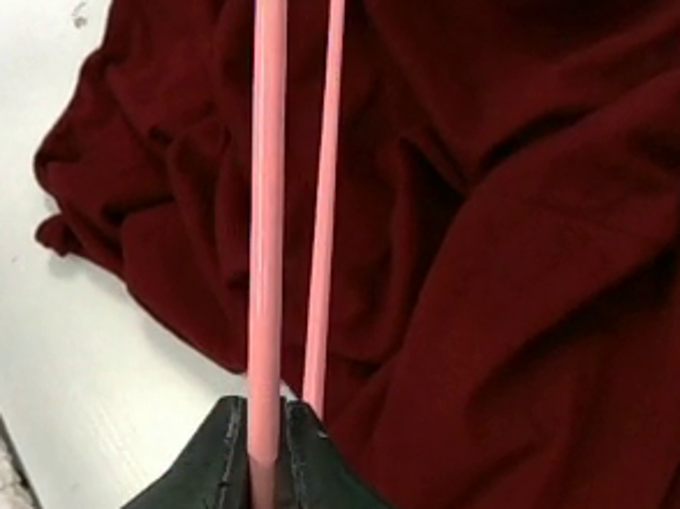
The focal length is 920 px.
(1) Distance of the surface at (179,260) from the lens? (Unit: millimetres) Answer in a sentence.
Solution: Seen from the camera, the surface at (179,260) lies at a depth of 389 mm.
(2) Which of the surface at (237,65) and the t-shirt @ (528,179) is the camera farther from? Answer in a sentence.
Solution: Given the surface at (237,65) and the t-shirt @ (528,179), the farther one from the lens is the surface at (237,65).
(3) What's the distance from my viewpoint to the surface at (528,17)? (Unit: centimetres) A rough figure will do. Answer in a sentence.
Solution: From the viewpoint of this photo, the surface at (528,17) is 36 cm away.
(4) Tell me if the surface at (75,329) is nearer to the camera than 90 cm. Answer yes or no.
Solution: Yes.
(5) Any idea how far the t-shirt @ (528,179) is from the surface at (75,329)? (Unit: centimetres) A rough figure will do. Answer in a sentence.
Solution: The straight-line distance between the t-shirt @ (528,179) and the surface at (75,329) is 22 cm.
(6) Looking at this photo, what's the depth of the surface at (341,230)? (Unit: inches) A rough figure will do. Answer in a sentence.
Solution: The z-distance from the camera to the surface at (341,230) is 14 in.
